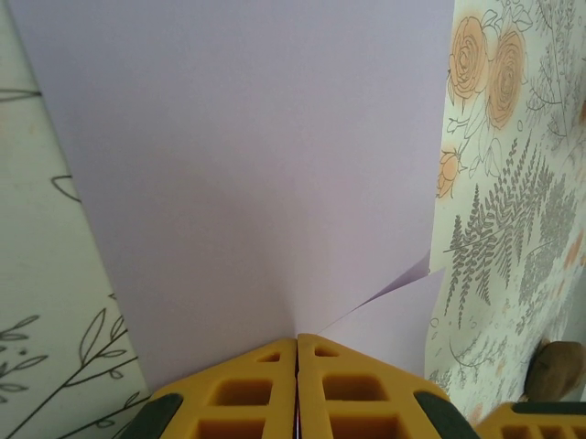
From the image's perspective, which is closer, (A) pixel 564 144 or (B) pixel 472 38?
(B) pixel 472 38

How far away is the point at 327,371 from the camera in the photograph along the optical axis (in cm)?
7.1

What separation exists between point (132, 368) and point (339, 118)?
0.225 ft

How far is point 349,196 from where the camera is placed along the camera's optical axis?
96mm

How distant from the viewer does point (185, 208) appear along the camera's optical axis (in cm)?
6.5

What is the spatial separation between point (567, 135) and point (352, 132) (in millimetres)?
243

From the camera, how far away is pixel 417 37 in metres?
0.10

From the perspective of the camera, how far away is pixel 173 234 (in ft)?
0.21

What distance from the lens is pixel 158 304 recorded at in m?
0.07

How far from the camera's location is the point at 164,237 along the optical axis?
6.3cm

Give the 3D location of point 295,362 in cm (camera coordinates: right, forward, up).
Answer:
(0.1, 7.6, -3.0)

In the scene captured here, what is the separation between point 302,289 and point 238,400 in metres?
0.03

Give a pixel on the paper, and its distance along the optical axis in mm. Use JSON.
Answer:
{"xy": [256, 165], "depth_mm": 73}

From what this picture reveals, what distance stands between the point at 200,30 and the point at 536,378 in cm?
45.6

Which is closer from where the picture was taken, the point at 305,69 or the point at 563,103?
the point at 305,69

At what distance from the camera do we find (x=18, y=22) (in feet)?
0.14

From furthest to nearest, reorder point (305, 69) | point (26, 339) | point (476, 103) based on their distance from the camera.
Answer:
point (476, 103), point (305, 69), point (26, 339)

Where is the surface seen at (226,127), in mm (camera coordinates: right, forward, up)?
(-11, 66, 17)
